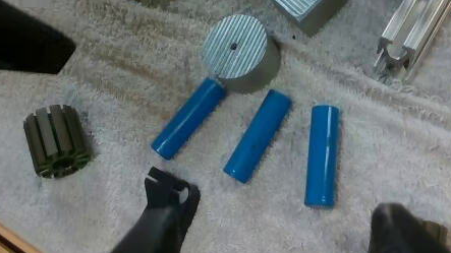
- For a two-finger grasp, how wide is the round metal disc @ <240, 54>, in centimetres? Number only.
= 4.7
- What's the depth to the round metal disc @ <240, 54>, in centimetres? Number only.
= 42.4
